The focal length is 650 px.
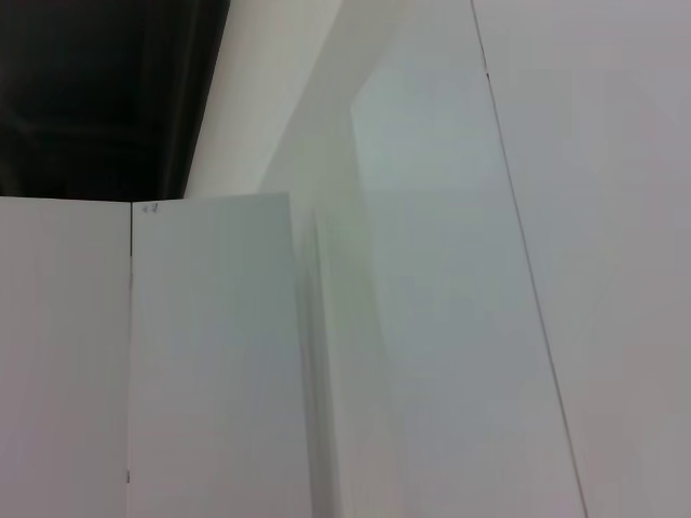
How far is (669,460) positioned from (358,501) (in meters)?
0.77

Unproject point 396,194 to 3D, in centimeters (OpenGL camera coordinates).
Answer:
(6.3, 9.5, -93.6)

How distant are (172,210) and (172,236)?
63mm

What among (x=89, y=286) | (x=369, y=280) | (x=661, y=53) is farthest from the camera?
(x=89, y=286)

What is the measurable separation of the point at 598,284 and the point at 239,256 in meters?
1.04

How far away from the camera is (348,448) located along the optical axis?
4.002ft

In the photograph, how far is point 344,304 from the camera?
1192 millimetres

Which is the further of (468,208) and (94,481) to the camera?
(94,481)

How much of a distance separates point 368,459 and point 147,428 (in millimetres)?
494

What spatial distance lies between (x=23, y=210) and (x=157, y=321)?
1.245 feet

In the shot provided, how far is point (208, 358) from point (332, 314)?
311 millimetres

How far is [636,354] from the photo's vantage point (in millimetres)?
513

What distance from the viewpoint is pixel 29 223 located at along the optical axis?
4.686 ft

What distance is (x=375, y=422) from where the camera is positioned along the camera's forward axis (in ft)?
3.55

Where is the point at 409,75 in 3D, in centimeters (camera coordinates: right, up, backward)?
(7.6, 24.8, -87.6)

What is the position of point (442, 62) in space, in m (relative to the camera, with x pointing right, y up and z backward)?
(0.106, 0.237, -0.781)

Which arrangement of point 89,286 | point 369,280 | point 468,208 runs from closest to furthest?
point 468,208 < point 369,280 < point 89,286

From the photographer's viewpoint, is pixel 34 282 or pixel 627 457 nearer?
pixel 627 457

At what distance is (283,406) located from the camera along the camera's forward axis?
1370 mm

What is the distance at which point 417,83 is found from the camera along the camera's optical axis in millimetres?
855

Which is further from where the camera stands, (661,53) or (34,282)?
(34,282)

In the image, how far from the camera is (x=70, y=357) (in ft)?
4.46

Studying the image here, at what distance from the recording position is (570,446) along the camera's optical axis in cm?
61.2
